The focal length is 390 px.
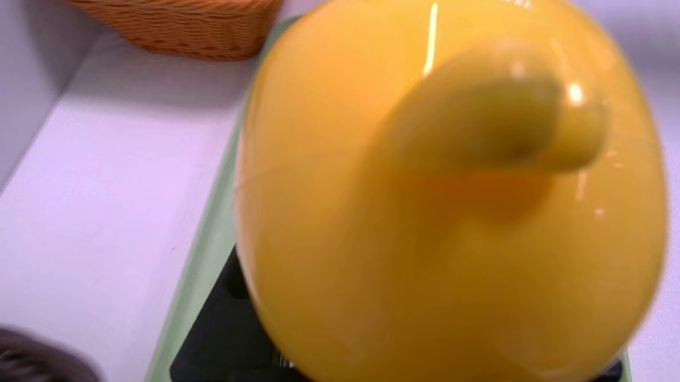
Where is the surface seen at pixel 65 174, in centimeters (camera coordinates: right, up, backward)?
(-21.5, 1.3, -30.2)

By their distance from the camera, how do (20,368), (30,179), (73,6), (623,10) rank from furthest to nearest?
(623,10)
(73,6)
(30,179)
(20,368)

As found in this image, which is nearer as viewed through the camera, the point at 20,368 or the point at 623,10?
the point at 20,368

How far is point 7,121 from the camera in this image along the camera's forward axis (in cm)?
28.7

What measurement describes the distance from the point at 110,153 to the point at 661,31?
0.487 meters

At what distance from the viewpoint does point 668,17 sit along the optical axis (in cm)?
35.9

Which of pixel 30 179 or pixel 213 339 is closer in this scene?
pixel 213 339

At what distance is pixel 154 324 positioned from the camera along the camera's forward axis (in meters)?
0.248

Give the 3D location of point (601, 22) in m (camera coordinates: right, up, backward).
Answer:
(0.240, 0.155, -0.359)

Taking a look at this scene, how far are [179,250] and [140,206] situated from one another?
0.051 m

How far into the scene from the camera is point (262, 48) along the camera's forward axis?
0.347m

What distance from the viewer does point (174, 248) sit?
0.271 metres

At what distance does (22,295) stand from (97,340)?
2.62 inches

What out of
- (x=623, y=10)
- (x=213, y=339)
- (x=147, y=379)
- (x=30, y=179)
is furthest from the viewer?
(x=623, y=10)

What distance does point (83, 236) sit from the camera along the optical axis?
0.913ft

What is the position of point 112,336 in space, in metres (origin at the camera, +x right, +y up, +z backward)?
(-0.145, -0.093, -0.247)

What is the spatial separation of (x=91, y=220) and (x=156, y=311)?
91mm

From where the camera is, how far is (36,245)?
276 mm

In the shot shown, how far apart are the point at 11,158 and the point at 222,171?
16.7 cm

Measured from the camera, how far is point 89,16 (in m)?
0.346

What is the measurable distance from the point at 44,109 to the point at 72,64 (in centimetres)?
4.9

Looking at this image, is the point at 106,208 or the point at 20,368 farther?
the point at 106,208

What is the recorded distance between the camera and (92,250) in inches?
10.77
